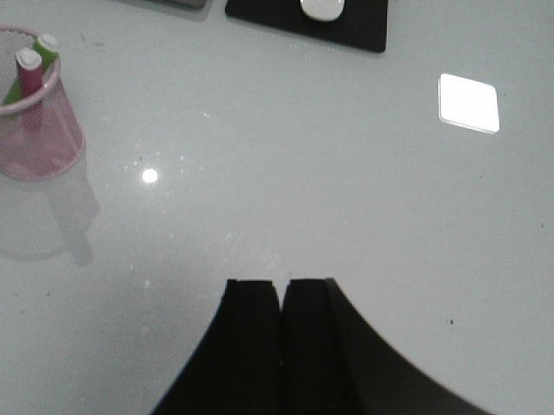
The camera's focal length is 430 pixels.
(1) Nearer to camera: the surface at (117, 201), or the surface at (355, 330)?
1) the surface at (117, 201)
2) the surface at (355, 330)
Solution: 2
(2) Judge whether the surface at (146, 14) lies more than 80 cm away from the camera.
1) No
2) Yes
Solution: 1
(3) Depth to the surface at (384, 376), please.
1) 3.7 cm
2) 7.4 cm
Solution: 2
(4) Find the depth of the surface at (20, 164).
1) 24.6 cm
2) 36.9 cm
Solution: 2
(5) please estimate depth for the surface at (137, 250)
1) 7.3 cm
2) 12.6 cm
3) 37.4 cm
4) 21.7 cm
Solution: 3
(6) Distance of the surface at (406, 194) from the lens?
1) 44.8 cm
2) 195.2 cm
3) 93.5 cm
4) 21.4 cm
Solution: 1
(7) Compute the norm of the vector from the surface at (146, 14) to the surface at (117, 201).
1) 25.8 cm
2) 77.0 cm
3) 14.9 cm
4) 44.5 cm
Solution: 1
